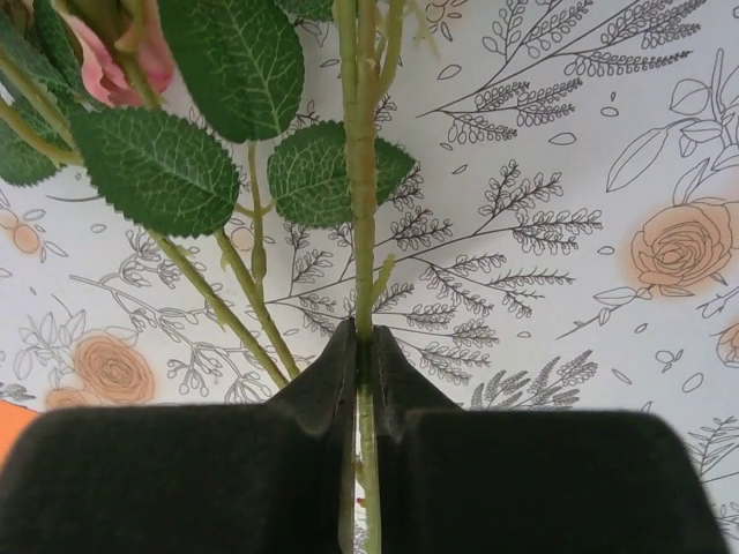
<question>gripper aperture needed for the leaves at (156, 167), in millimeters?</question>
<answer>26 millimeters</answer>
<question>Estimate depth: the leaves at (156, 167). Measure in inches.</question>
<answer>4.2 inches</answer>
